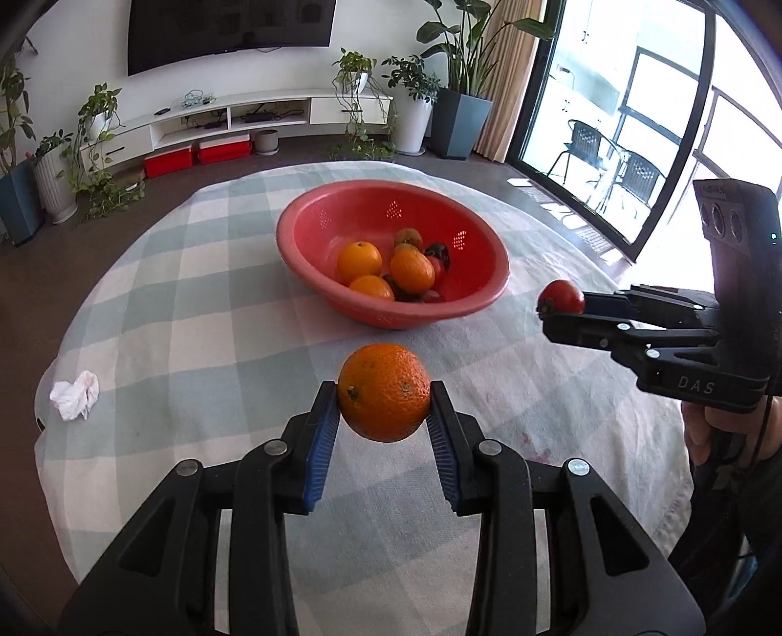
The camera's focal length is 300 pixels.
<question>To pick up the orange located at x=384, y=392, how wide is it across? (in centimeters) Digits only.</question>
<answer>3</answer>
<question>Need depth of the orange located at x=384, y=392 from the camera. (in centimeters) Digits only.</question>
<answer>10</answer>
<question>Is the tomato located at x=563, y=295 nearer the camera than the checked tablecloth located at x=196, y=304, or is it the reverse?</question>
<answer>tomato</answer>
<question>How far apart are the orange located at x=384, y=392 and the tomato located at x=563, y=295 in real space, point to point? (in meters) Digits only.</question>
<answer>0.12</answer>
